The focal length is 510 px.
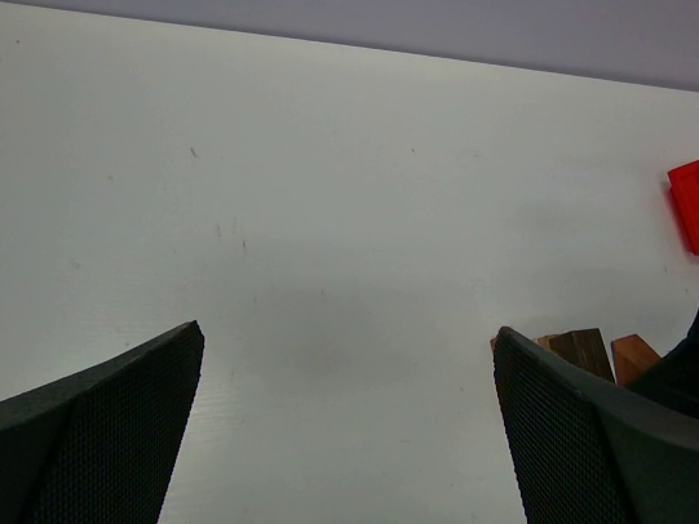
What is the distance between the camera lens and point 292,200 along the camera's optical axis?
515 mm

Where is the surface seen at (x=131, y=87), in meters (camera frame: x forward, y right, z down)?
(0.518, -0.221, -0.177)

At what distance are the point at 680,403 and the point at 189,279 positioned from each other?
0.386 metres

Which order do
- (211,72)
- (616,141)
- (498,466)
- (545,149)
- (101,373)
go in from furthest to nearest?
(616,141) > (545,149) > (211,72) > (498,466) > (101,373)

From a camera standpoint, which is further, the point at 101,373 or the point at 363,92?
the point at 363,92

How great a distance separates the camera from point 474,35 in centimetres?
62.7

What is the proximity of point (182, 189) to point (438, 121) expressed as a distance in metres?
0.307

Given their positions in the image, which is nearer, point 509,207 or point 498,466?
point 498,466

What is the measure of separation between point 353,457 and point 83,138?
15.21 inches

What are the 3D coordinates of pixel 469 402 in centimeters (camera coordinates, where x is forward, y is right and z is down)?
(48.1, 11.6, 13.5)

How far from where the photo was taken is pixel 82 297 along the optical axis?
1.407ft

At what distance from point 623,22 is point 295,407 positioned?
61.5cm

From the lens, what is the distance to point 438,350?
49.3 centimetres

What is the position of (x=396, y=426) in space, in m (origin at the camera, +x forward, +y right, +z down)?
(0.454, 0.042, 0.149)

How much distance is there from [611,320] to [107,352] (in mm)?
517

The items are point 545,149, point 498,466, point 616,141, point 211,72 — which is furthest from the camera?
point 616,141

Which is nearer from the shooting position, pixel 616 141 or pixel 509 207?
pixel 509 207

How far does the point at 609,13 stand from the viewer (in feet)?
2.016

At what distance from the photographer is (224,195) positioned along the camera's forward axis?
498mm

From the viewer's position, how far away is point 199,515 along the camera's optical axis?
389mm

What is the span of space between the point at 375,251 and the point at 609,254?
29.7 centimetres

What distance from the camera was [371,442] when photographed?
0.444 metres

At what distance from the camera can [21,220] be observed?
441mm
